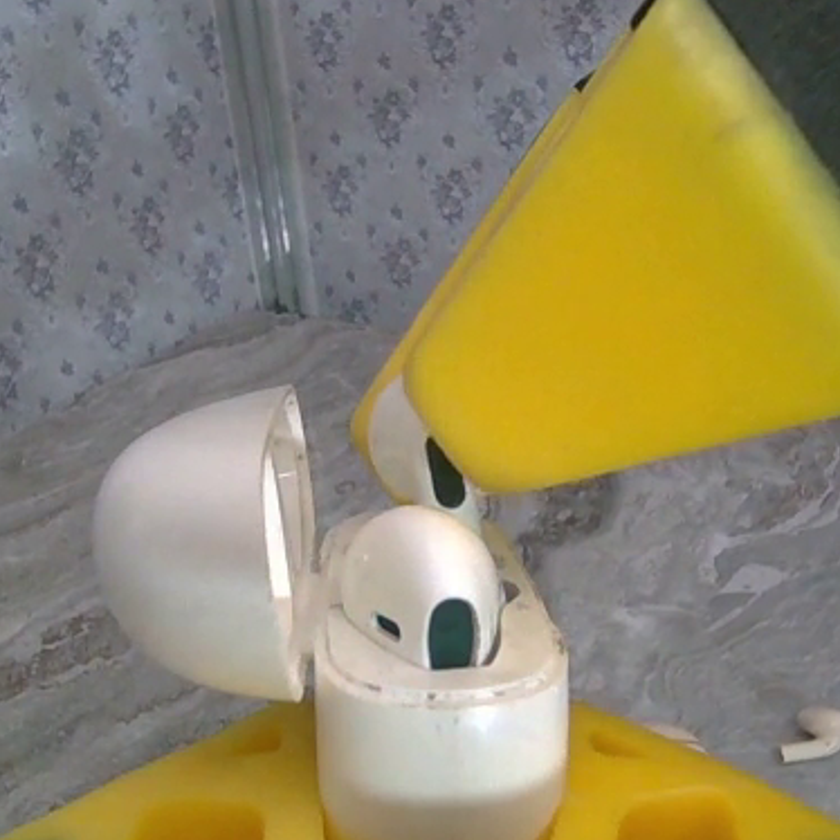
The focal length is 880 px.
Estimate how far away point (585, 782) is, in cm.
7.0
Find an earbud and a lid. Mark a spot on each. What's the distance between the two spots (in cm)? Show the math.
Earbud: pixel (421, 591), depth ≈ 6.5 cm
Lid: pixel (207, 501), depth ≈ 6.6 cm
Offset across the image ≈ 1.7 cm
Depth offset = 6.6 - 6.5 = 0.1 cm
Straight-line distance = √(offset across the image² + depth offset²) = √(1.7² + 0.1²) = 1.7 cm
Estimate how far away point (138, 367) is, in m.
0.747
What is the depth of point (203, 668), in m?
0.068
